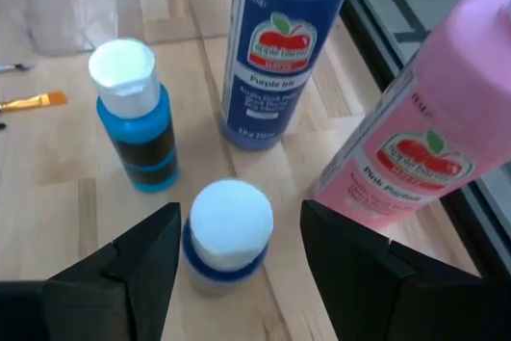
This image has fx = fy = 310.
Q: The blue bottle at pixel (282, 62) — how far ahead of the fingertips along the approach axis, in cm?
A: Approx. 5.9 centimeters.
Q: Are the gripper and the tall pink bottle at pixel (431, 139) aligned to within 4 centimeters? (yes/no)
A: No.
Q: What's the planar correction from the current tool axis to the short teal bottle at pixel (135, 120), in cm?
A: Left: 4.8 centimeters, then up: 2.5 centimeters.
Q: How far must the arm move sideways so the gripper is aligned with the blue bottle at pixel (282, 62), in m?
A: Right: 0.020 meters.
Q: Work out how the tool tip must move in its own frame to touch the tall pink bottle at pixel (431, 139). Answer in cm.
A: Right: 6.2 centimeters, then up: 2.7 centimeters, then forward: 0.7 centimeters.
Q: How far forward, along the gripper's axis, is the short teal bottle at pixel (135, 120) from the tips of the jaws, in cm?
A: Approx. 4.3 centimeters.
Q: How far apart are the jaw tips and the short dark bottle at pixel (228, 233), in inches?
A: Approx. 0.5 inches.
